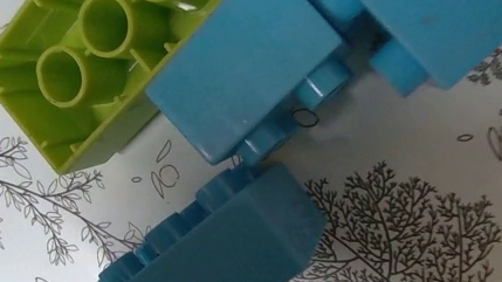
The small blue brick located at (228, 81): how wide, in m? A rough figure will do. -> Around 0.02m.
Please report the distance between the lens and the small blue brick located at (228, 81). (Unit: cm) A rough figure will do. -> Around 8cm.
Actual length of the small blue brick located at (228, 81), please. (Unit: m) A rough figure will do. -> Around 0.03m.
